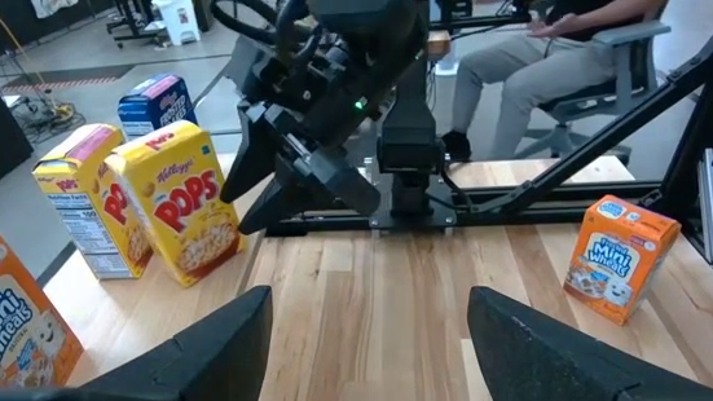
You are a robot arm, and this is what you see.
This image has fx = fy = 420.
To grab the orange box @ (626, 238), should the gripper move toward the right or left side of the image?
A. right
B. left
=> A
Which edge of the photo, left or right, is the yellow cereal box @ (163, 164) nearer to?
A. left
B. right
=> A
